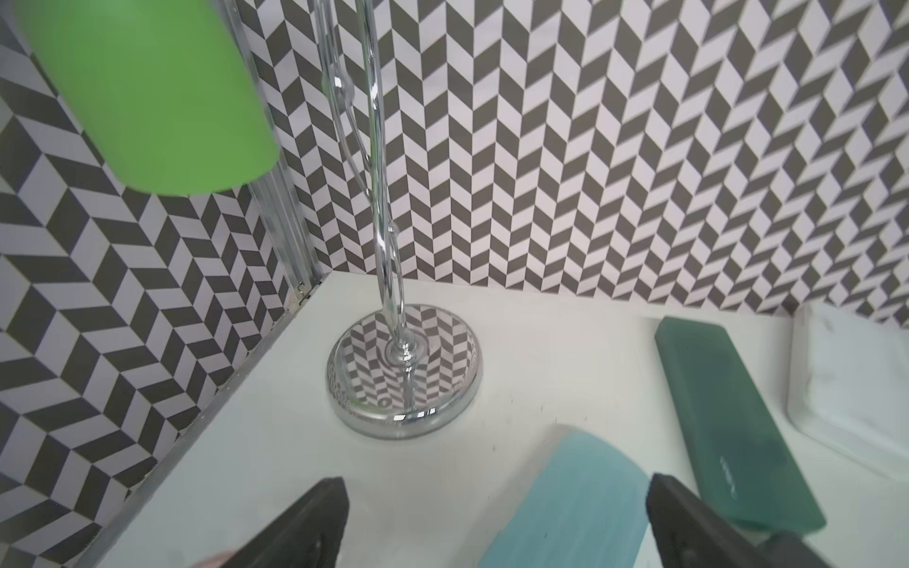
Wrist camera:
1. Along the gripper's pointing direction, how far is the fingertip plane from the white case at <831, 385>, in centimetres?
16.3
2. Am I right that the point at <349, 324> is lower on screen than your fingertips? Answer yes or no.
No
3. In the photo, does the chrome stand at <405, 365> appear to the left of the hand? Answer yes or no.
Yes
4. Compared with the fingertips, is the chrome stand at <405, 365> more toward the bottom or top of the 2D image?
Top
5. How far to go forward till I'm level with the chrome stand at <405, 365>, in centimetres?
17.5
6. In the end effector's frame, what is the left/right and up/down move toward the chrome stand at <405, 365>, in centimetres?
6.0 left; 10.2 down
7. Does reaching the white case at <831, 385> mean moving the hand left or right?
right
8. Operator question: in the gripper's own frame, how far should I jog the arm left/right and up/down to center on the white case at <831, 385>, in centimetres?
33.4 right; 11.3 down
